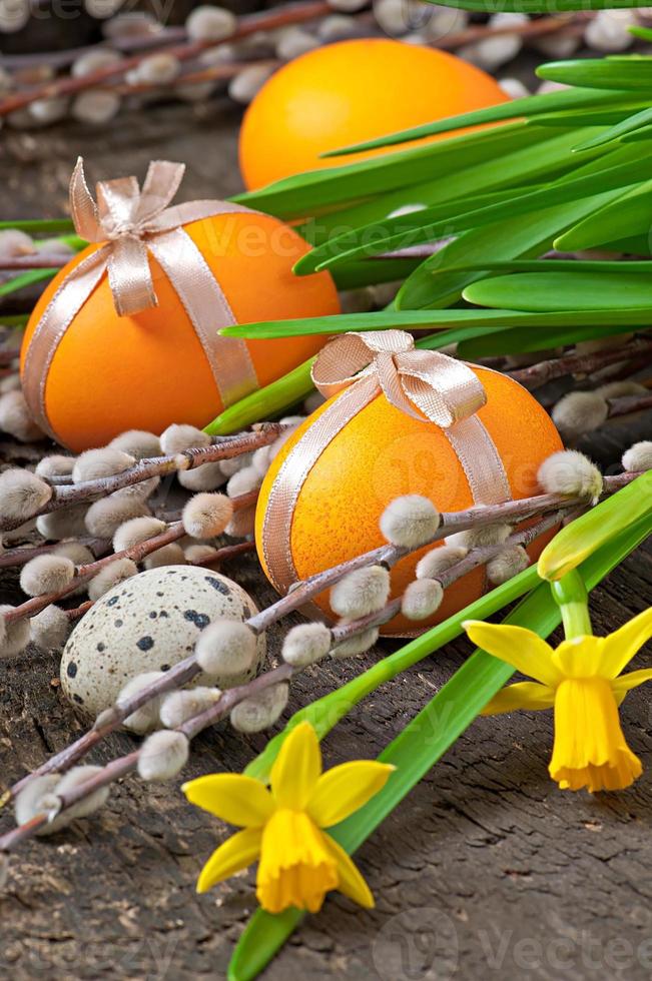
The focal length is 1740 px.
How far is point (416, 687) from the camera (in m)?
0.291
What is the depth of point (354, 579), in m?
0.265
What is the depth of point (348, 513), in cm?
28.8
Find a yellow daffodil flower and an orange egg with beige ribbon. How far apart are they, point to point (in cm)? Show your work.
Yellow daffodil flower: pixel (289, 824), depth ≈ 24.4 cm
Orange egg with beige ribbon: pixel (162, 310), depth ≈ 32.3 cm
Offset in the image plane ≈ 8.4 cm
Depth offset = 32.3 - 24.4 = 7.9 cm
Total distance = sqrt(offset in the image plane^2 + depth offset^2) = sqrt(8.4^2 + 7.9^2) = 11.5 cm
